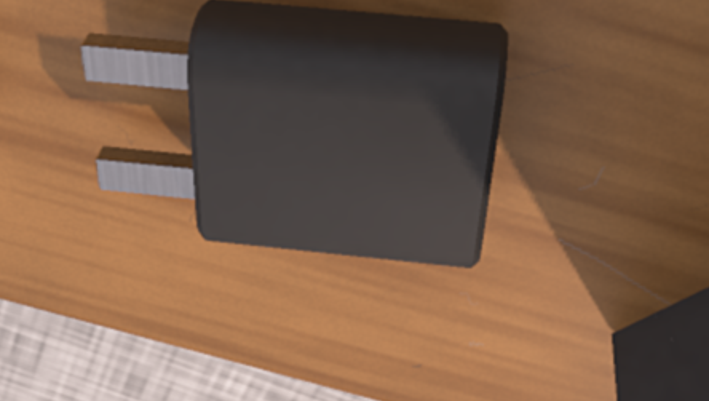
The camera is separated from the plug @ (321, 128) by 17.5 cm.
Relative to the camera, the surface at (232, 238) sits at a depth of 19.2 cm.
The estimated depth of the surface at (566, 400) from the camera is 23.2 cm.
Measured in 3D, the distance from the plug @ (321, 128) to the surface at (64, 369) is 10.1 cm.
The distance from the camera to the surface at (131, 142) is 20.4 cm.
